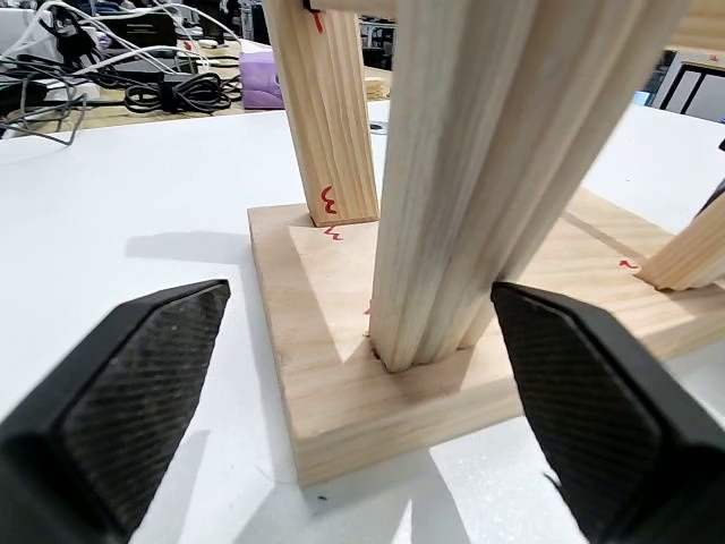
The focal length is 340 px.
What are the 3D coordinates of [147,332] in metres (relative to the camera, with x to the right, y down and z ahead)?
(-0.039, 0.010, 0.064)

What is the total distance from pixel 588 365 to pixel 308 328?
87mm

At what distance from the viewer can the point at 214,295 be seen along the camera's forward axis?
89 mm

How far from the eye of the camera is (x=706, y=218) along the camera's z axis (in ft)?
0.463

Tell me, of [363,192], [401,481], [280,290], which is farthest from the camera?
[363,192]

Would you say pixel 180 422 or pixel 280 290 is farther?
pixel 280 290

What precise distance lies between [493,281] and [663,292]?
4.40 inches

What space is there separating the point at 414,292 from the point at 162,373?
2.29 inches

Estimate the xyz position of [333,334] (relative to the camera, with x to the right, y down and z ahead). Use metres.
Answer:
(-0.009, 0.019, 0.120)

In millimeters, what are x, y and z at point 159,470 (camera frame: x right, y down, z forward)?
(-39, 37, 66)

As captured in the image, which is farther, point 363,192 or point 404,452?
point 363,192

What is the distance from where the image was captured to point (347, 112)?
0.540 ft

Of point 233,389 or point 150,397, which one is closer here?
point 150,397

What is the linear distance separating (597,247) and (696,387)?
74mm

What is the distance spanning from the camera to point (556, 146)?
6.7 cm

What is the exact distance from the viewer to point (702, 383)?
0.485 feet

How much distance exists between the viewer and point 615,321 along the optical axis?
0.066m

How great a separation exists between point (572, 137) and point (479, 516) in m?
0.103

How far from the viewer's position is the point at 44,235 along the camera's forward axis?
20.3cm

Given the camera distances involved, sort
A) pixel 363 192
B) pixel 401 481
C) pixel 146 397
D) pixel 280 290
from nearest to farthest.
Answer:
pixel 146 397 → pixel 401 481 → pixel 280 290 → pixel 363 192

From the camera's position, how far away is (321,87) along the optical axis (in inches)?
6.16

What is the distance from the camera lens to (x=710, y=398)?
0.143 m

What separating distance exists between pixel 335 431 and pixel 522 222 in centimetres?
7.4
